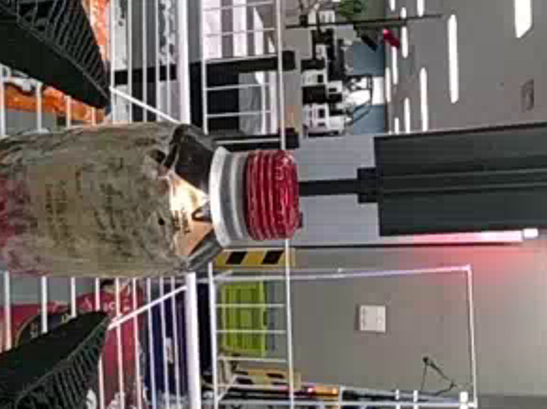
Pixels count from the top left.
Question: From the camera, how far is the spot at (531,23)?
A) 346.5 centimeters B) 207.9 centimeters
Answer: A) 346.5 centimeters

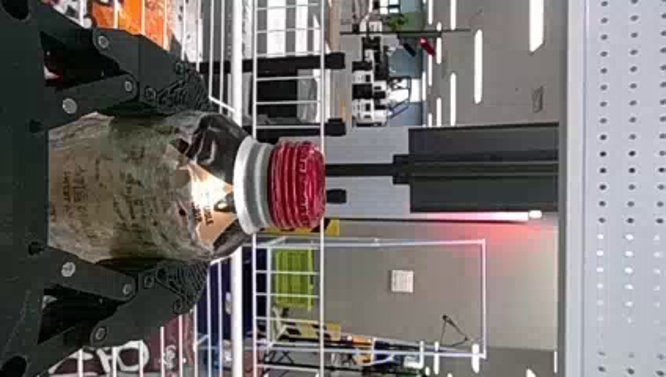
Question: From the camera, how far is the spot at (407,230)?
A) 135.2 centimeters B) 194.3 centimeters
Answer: B) 194.3 centimeters

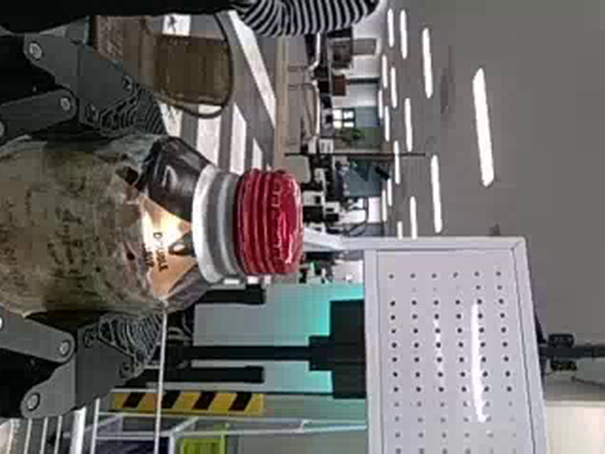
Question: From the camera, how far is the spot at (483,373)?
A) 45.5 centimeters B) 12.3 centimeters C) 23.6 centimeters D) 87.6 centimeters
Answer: A) 45.5 centimeters

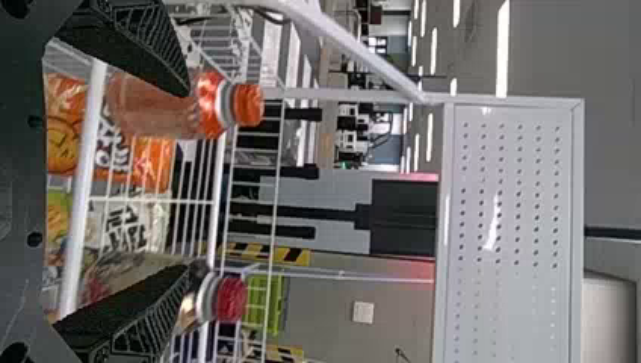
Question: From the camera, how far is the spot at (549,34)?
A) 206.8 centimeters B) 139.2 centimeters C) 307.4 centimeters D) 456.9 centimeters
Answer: C) 307.4 centimeters

